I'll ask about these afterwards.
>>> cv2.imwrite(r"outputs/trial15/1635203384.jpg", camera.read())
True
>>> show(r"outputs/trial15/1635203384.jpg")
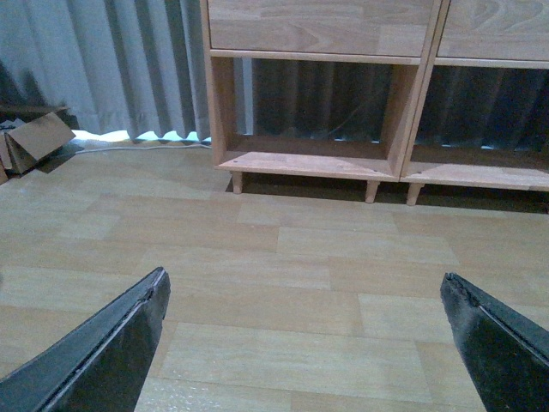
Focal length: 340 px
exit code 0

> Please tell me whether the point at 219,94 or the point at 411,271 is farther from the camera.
point at 219,94
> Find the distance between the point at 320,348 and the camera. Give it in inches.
27.2
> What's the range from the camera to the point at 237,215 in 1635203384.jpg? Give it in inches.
42.0
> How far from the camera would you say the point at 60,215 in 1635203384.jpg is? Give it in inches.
41.2
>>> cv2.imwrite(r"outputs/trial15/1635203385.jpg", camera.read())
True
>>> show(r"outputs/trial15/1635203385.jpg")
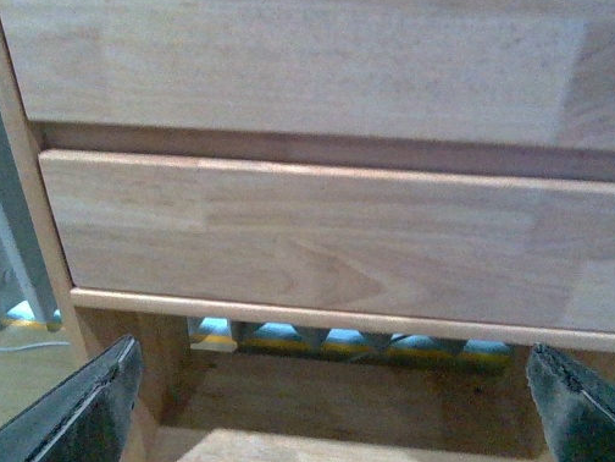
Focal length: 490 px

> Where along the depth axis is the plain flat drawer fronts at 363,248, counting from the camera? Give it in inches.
15.7
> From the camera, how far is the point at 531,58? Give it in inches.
12.6
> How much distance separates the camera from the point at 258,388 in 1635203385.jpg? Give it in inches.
33.0
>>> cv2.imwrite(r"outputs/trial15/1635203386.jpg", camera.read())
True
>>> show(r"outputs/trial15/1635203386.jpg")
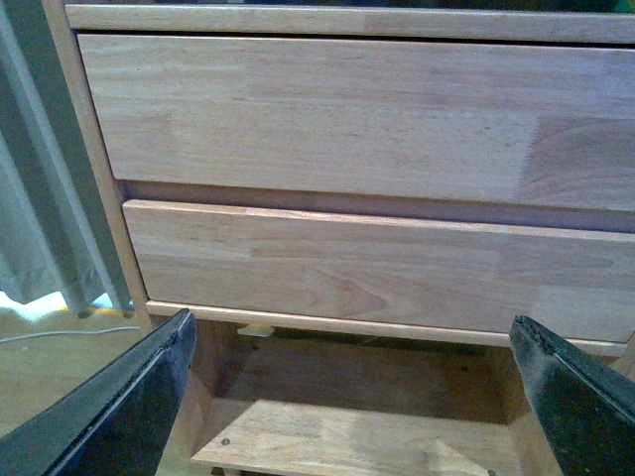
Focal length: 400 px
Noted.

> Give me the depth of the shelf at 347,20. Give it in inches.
11.7
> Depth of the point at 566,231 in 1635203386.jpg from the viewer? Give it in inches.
14.8
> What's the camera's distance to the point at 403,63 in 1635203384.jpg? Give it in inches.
36.6
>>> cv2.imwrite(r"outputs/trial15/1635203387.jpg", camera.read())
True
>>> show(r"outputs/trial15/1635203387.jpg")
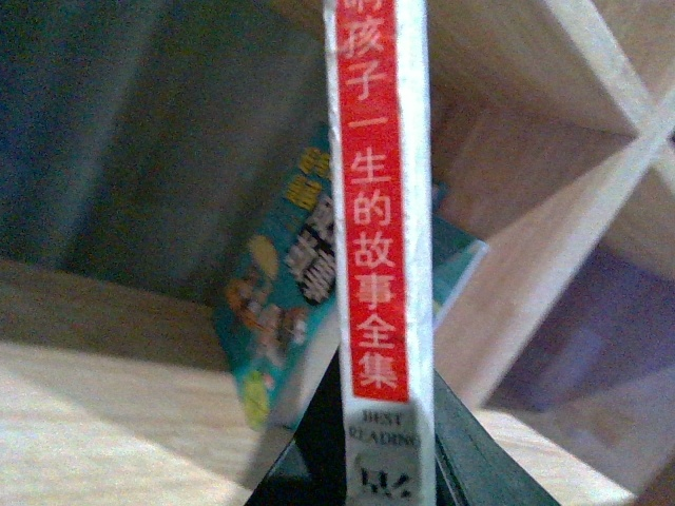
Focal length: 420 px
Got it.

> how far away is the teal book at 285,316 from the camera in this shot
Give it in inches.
14.2
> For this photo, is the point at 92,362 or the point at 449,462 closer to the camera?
point at 449,462
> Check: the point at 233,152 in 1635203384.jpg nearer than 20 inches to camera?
no
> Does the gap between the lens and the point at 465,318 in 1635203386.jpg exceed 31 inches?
no
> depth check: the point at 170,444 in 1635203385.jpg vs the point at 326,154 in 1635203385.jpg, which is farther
point at 170,444 in 1635203385.jpg
